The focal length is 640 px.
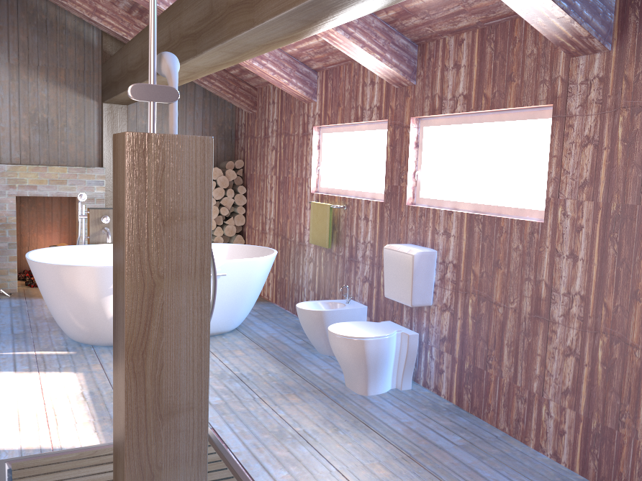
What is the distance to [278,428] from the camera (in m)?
3.42

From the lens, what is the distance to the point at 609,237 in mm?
2824

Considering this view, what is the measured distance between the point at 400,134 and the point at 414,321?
4.18ft

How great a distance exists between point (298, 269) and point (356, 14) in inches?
148

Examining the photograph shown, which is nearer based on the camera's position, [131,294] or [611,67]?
[131,294]

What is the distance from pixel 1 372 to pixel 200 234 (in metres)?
2.91

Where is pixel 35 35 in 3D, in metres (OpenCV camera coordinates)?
(-2.91, -2.09, 6.55)

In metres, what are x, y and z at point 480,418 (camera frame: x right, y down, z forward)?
(0.91, 1.02, 3.64)

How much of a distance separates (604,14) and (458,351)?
1.99 meters

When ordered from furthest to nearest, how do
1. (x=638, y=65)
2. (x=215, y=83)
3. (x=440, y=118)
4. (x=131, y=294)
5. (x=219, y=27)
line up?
1. (x=215, y=83)
2. (x=440, y=118)
3. (x=219, y=27)
4. (x=638, y=65)
5. (x=131, y=294)

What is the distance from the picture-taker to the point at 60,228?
7971 millimetres

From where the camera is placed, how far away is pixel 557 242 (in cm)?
310

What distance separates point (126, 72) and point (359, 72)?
208 cm

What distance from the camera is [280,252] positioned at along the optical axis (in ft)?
20.9

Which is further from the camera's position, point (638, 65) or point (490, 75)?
point (490, 75)

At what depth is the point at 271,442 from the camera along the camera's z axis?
3.24m

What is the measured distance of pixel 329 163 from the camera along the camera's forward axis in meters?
5.73

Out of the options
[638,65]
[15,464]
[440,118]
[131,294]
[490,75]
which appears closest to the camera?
[131,294]

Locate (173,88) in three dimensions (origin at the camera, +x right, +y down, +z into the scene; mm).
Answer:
(-490, -506, 2122)

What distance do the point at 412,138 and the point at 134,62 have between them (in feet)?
7.91

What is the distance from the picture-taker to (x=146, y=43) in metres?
4.75

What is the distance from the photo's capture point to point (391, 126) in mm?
4445

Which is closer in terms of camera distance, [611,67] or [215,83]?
[611,67]
